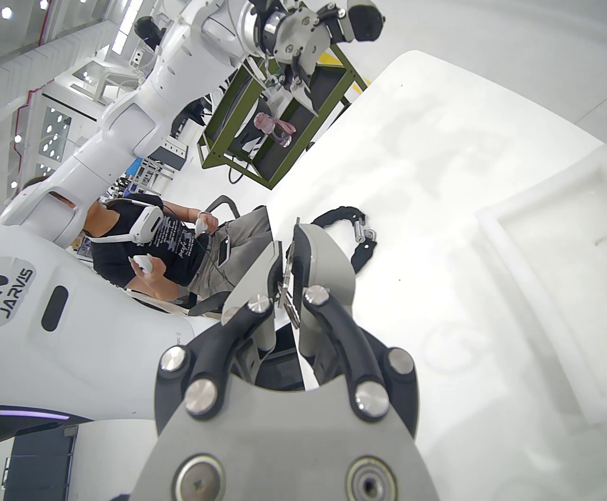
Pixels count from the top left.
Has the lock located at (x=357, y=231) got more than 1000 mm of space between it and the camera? no
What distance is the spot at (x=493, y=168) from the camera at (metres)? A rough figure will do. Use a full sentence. The spot at (x=493, y=168) sits 0.33 m from the camera.
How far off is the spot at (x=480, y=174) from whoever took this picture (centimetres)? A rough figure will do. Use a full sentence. The depth of the spot at (x=480, y=174) is 34 cm.
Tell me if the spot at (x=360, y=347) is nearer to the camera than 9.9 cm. yes
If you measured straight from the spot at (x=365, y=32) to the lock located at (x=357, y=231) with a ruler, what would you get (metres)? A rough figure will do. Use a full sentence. The spot at (x=365, y=32) and the lock located at (x=357, y=231) are 0.31 m apart.
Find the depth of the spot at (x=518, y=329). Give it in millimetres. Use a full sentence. The camera is separated from the spot at (x=518, y=329) by 256 mm.
